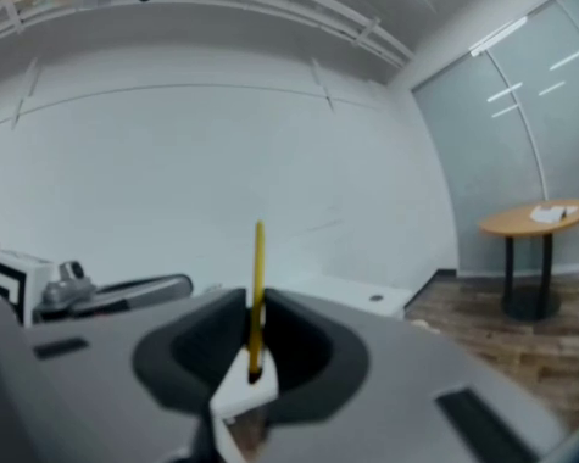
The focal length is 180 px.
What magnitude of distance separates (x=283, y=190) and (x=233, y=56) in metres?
1.18

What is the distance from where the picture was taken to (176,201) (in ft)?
2.65

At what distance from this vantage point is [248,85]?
1.01m

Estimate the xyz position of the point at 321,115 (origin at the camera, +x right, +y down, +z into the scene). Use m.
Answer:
(0.289, -0.920, 1.305)

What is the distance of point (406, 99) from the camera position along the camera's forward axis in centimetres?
175.5

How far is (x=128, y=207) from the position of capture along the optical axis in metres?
0.69

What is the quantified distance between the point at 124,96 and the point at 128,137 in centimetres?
30.8

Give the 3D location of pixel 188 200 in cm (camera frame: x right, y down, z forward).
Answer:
(-51.9, -15.1, 83.8)

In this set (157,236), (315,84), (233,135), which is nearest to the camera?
(157,236)

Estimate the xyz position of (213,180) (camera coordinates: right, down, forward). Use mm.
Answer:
(-407, -270, 905)

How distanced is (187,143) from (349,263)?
4.327 ft

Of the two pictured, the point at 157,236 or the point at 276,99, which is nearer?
the point at 157,236

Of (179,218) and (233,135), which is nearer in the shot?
(179,218)

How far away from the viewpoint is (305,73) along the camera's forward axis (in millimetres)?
1322

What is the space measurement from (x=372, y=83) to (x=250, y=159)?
2.02 m

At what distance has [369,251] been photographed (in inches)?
56.72

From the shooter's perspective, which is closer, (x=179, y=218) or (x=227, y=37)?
(x=179, y=218)

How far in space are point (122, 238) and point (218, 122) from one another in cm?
85.6

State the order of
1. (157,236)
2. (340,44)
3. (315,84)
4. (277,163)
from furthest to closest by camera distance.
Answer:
(340,44) > (315,84) > (277,163) > (157,236)

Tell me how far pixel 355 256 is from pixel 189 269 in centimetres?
110.6

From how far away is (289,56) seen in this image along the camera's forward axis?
49.47 inches

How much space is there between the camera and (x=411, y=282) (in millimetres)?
1724

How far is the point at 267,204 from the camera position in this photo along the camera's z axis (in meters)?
1.05
